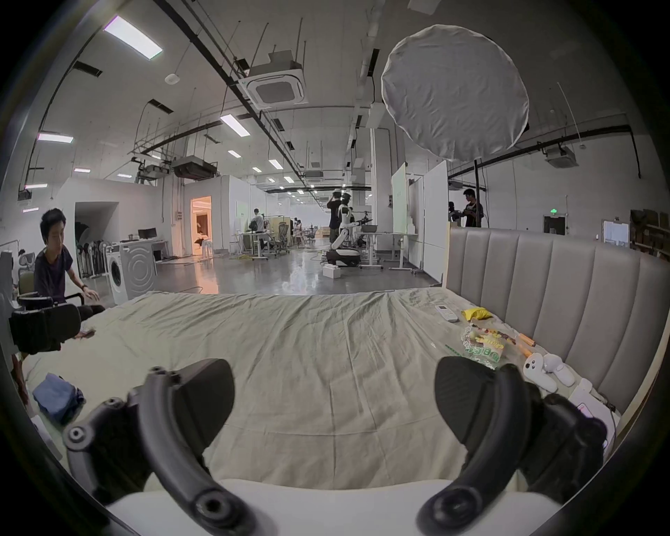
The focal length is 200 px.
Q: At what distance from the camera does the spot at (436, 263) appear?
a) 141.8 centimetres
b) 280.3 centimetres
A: b
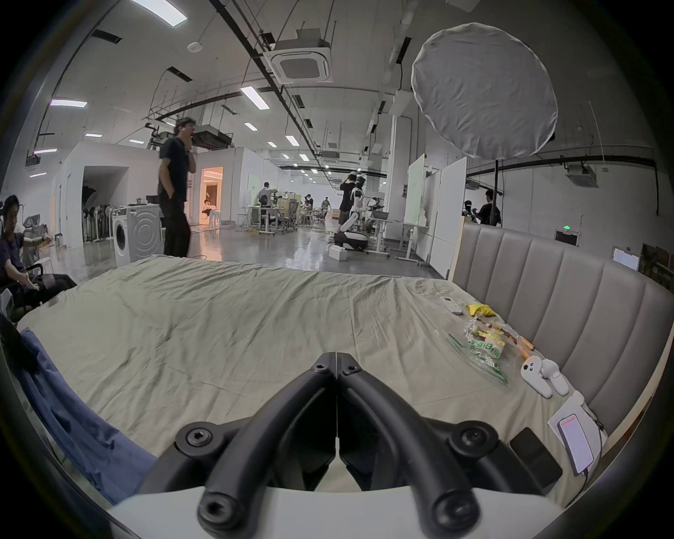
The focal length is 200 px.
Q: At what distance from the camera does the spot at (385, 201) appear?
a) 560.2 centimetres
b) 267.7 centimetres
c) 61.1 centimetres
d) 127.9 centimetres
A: a
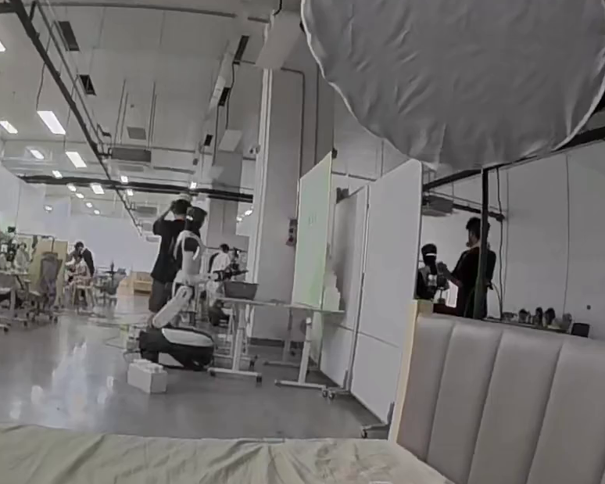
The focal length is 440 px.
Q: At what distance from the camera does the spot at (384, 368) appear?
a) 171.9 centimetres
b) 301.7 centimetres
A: b
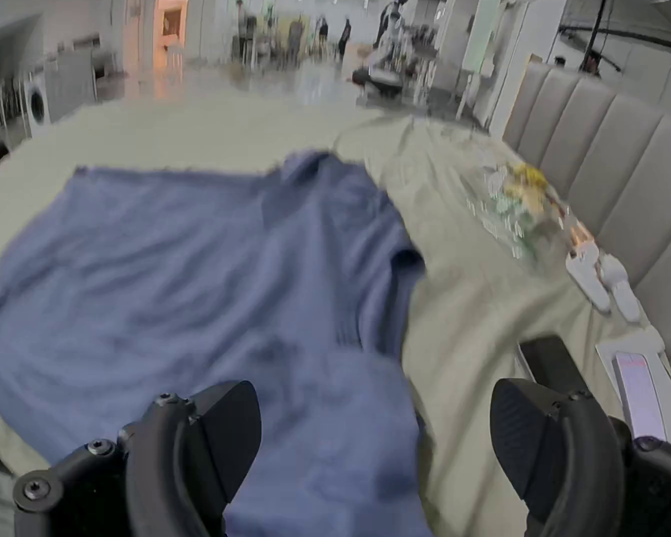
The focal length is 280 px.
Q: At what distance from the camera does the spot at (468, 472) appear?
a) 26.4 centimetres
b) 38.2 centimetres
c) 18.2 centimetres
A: c
